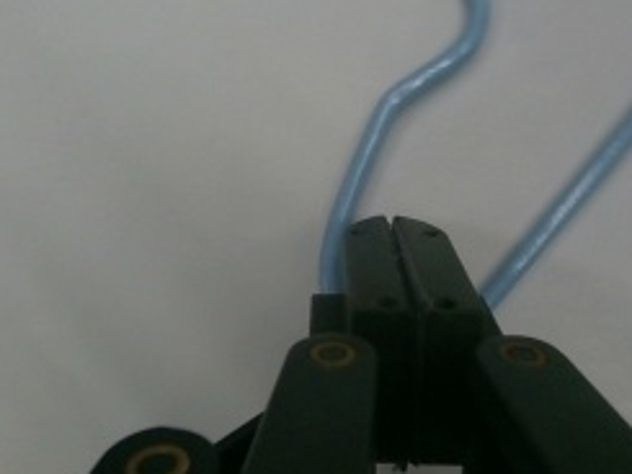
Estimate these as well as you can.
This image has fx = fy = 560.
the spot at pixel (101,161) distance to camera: 13.1 centimetres
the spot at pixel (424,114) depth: 11.4 centimetres
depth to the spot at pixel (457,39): 11.5 centimetres
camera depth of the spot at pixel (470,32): 11.4 centimetres
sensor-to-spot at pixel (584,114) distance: 10.6 centimetres
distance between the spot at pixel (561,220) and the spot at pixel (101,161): 10.0 centimetres
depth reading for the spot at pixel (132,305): 12.4 centimetres
